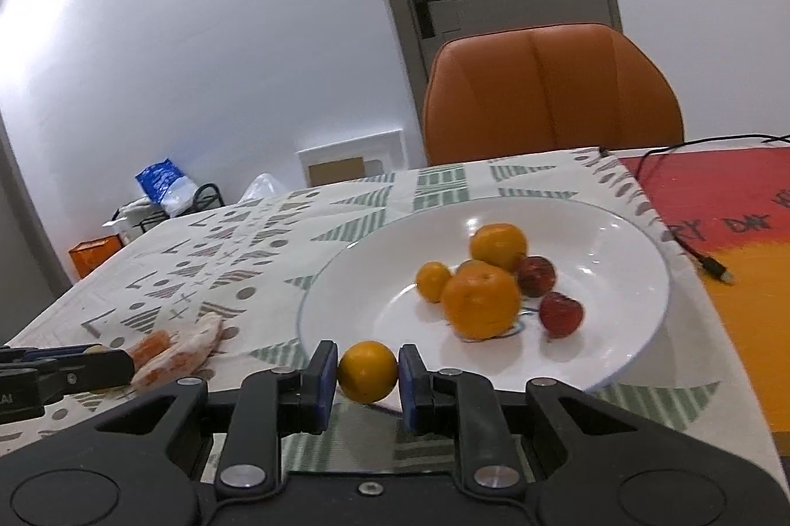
width (the small orange fruit located at (482, 298)) = 4 cm.
point-to-point distance the white plate located at (607, 264)–the small orange fruit located at (482, 298) = 9 cm.
the small orange fruit located at (482, 298) camera range = 22 cm.
depth reading for the red fruit located at (559, 314) = 21 cm.
distance camera to the white plate = 23 cm.
